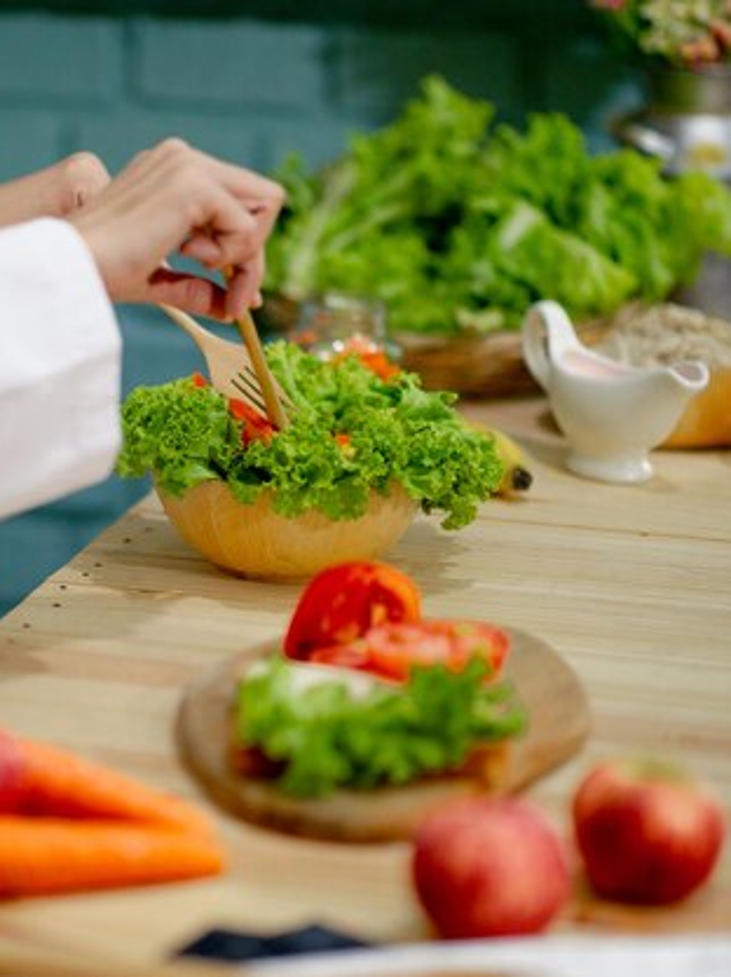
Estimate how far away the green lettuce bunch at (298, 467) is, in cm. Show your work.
Edge pixels: (121, 407), (500, 458)
True span ≈ 30.1 cm
Span in the image = √((500 - 121)² + (458 - 407)²) = 382 px
Focal length ≈ 1910 px
Depth = focal length · true span / span in the image = 1910 · 30.1 / 382 = 150.5 cm
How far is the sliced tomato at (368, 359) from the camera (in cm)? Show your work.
Edge pixels: (343, 343), (400, 372)
True span ≈ 5.7 cm
Span in the image = √((400 - 343)² + (372 - 343)²) = 64 px
Depth = focal length · true span / span in the image = 1910 · 5.7 / 64 = 170.1 cm
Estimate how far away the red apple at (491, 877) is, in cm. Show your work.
Edge pixels: (411, 868), (570, 868)
True span ≈ 7.9 cm
Span in the image = 570 - 411 = 159 px
Depth = focal length · true span / span in the image = 1910 · 7.9 / 159 = 94.9 cm
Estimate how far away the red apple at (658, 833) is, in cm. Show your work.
Edge pixels: (572, 831), (726, 831)
True span ≈ 8.0 cm
Span in the image = 726 - 572 = 154 px
Depth = focal length · true span / span in the image = 1910 · 8.0 / 154 = 99.2 cm
